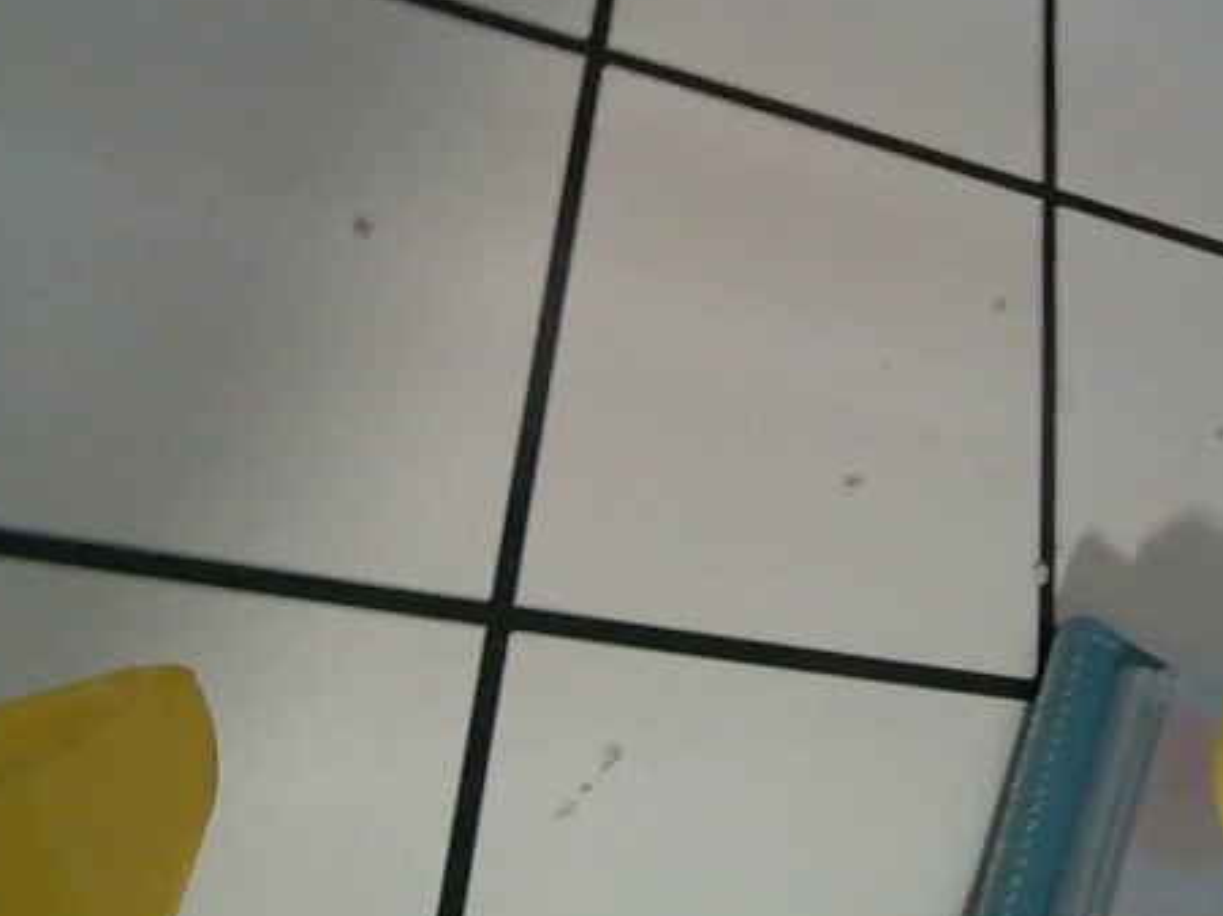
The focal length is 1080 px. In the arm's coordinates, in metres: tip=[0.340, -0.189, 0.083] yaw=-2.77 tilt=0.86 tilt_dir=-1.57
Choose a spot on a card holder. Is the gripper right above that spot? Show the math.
Card holder: pixel (1069, 816)
Going straight down, the gripper lands at: (511, 710)
Offset right in the picture ≈ 0.096 m
Offset up in the picture ≈ -0.018 m
Picture right, in the arm's axes = (cos(yaw), sin(yaw)) = (cos(-2.77), sin(-2.77)) = (-0.932, -0.363)
Picture up, in the arm's axes = (-sin(yaw), cos(yaw)) = (0.363, -0.932)
Move = offset right · picture right + offset up · picture up = 0.096 · (-0.932, -0.363) + (-0.018) · (0.363, -0.932) = (-0.096, -0.018) m
New position = tip + move = (0.340, -0.189) + (-0.096, -0.018) = (0.244, -0.207) m
Distance to move = √((-0.096)² + (-0.018)²) = 0.098 m
Lined up (within 0.02 m)? 0.098 ≥ 0.02, so no
